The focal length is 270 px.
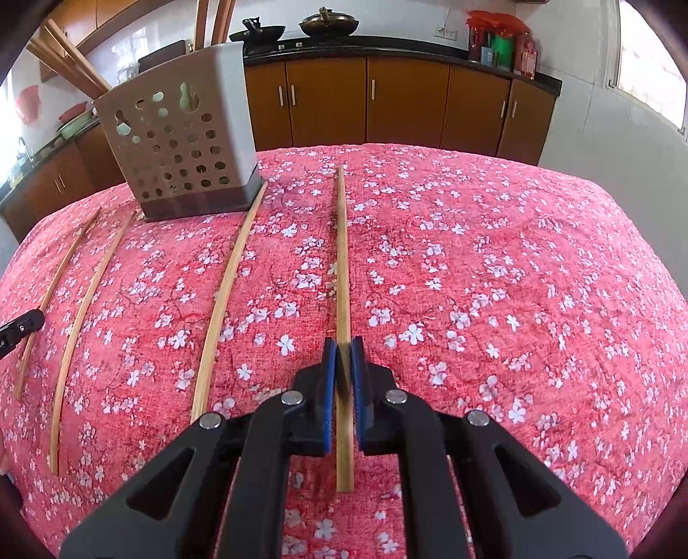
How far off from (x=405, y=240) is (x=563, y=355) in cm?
13.6

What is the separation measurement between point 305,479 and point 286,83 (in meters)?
1.377

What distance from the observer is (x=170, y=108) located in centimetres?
13.2

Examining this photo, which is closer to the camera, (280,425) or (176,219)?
(280,425)

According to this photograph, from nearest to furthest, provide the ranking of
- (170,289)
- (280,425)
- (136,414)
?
(280,425) → (136,414) → (170,289)

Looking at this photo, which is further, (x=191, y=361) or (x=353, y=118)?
(x=353, y=118)

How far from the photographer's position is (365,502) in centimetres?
8.1

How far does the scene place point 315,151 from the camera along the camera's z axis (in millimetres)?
289

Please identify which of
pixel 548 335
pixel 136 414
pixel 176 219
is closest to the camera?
pixel 136 414

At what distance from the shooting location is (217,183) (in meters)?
0.194

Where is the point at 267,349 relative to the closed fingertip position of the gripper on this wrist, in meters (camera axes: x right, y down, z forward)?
(-0.041, 0.000, 0.001)

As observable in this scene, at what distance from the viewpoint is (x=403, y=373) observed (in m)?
0.120

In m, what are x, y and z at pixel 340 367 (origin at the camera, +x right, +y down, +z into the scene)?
(-0.001, 0.041, 0.120)

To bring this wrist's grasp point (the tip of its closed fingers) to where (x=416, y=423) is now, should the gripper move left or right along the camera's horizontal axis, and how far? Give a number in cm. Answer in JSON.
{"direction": "right", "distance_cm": 1.9}

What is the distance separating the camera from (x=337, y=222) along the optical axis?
7.73 inches

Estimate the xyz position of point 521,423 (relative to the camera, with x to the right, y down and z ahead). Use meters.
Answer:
(0.089, 0.072, 0.096)

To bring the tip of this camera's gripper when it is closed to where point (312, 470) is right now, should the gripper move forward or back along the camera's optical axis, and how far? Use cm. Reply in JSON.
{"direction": "back", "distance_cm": 3.8}

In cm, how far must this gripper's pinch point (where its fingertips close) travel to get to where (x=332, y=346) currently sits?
2.1

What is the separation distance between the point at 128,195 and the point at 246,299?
285 mm

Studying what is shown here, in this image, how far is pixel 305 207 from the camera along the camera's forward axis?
21.1cm

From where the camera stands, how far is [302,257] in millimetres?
173

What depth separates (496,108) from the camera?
1.047 meters

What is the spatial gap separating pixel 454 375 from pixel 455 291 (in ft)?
0.181

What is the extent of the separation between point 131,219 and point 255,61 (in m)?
1.168

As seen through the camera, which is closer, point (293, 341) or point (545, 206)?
point (293, 341)

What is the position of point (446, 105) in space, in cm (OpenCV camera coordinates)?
(52.8, -89.8, 108.2)

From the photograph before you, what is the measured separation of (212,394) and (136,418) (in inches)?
2.08
